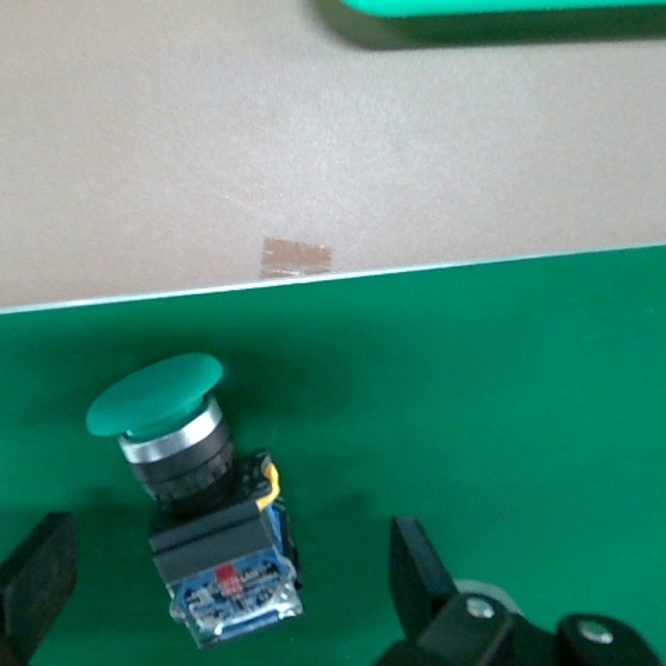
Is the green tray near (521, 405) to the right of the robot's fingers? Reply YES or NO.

YES

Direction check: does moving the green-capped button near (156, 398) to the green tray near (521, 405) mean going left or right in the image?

right

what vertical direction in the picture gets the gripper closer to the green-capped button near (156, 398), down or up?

up

